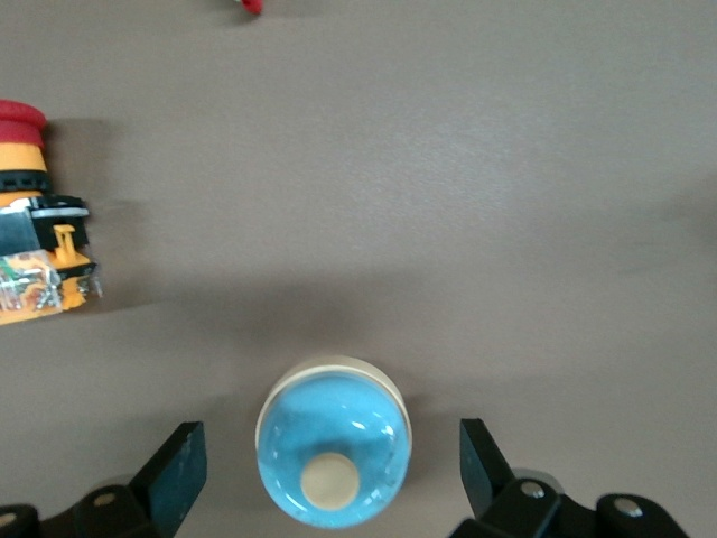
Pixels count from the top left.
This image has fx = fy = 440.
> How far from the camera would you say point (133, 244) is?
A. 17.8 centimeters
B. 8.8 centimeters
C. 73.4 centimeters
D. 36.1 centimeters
A
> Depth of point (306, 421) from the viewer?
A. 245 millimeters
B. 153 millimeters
B
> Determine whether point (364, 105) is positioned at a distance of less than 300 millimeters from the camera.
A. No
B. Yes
B
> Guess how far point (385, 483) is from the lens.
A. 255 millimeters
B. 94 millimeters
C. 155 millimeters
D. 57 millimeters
C
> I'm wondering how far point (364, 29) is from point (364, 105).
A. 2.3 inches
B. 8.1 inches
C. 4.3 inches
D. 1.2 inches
D
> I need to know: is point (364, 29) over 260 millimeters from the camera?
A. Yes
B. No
B
